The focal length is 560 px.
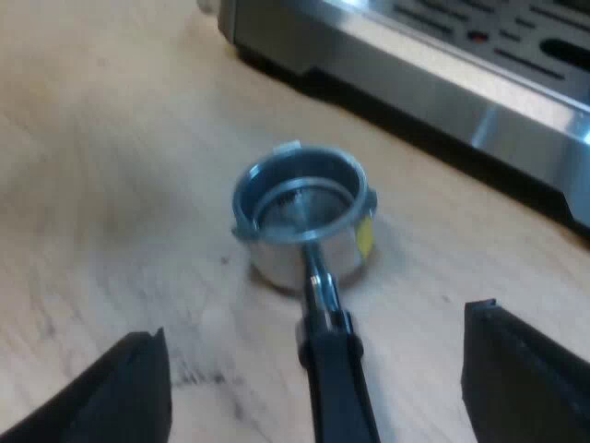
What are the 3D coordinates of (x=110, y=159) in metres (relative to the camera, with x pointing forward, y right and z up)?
(0.318, -0.108, 0.041)

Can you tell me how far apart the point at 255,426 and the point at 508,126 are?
17.3cm

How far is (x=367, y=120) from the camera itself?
334mm

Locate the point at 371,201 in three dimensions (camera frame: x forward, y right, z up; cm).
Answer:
(23.6, 2.8, 1.3)

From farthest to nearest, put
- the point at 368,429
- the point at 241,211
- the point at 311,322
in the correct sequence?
the point at 241,211 → the point at 311,322 → the point at 368,429

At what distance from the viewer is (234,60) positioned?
375 mm

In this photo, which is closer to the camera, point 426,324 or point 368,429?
point 368,429

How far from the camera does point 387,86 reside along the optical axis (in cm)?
29.5

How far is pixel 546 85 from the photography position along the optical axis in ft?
0.847

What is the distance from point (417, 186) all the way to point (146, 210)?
0.467ft

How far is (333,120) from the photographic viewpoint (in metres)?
0.334

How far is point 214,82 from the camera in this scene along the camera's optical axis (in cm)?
36.1

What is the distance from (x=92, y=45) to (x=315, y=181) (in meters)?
0.219

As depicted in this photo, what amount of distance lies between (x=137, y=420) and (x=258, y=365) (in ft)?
0.471

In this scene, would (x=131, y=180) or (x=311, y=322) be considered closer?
(x=311, y=322)

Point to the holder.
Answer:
[302,217]

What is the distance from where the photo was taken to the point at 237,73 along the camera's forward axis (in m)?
0.367

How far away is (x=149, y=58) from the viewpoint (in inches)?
14.91
